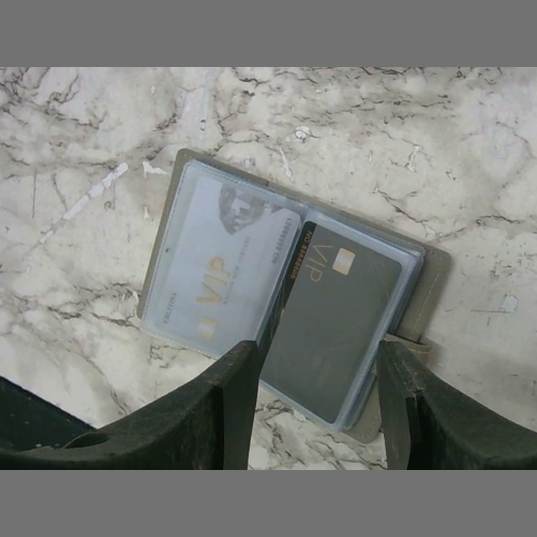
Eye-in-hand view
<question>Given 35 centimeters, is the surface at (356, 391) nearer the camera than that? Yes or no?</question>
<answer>yes</answer>
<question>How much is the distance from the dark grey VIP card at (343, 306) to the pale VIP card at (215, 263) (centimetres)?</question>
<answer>around 7.2 centimeters</answer>
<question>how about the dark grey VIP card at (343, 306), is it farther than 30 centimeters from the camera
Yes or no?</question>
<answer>no</answer>
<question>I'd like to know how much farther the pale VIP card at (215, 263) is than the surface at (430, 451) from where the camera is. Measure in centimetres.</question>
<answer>around 17.7 centimeters</answer>
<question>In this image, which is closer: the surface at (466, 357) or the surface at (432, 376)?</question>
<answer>the surface at (432, 376)</answer>
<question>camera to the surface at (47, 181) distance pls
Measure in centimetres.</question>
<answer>around 32.9 centimeters</answer>
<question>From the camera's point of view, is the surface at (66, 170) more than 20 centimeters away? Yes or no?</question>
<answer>yes</answer>
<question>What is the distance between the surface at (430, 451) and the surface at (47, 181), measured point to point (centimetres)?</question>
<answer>around 32.1 centimeters</answer>
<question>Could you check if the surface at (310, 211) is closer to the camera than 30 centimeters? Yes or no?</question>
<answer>yes</answer>
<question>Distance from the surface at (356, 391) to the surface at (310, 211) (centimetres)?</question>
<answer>around 9.0 centimeters</answer>
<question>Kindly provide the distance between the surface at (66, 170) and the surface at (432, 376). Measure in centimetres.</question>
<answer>around 28.5 centimeters</answer>
